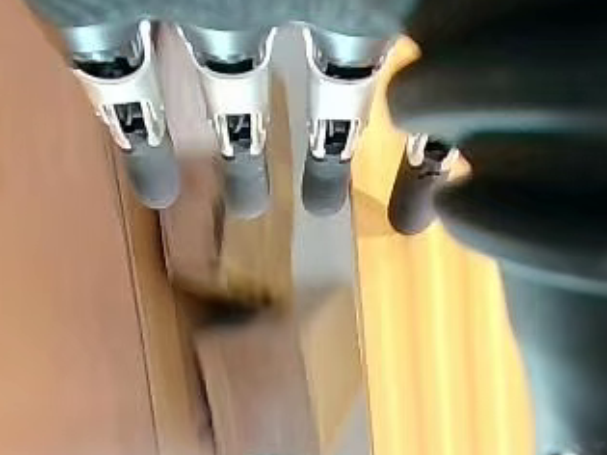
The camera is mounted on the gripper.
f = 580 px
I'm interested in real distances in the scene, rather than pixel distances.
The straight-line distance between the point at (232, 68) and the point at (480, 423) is 4.2 inches.
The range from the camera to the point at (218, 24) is 3.5 inches.
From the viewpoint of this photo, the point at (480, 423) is 5.9 inches away.
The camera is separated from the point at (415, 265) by 6.1 inches.
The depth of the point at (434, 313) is 6.0 inches.
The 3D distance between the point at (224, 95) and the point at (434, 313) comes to 3.0 inches.
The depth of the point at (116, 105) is 5.3 inches.
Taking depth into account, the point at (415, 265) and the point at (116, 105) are 3.3 inches apart.
